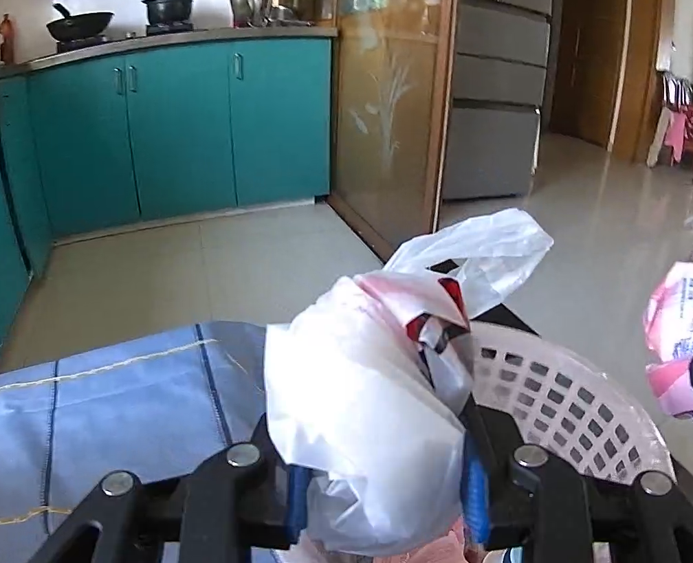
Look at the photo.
The distance from the camera to the worktop seen at 195,36 is 1.35 m.
The distance from the camera to the pink lattice basket seen at 567,401 is 0.32 m.
The distance from the camera to the crumpled white plastic bag seen at 361,414 is 0.08 m.
The distance from the camera to the spot at 249,284 is 1.34 m.
The distance from the camera to the spot at 106,163 is 1.45 m.
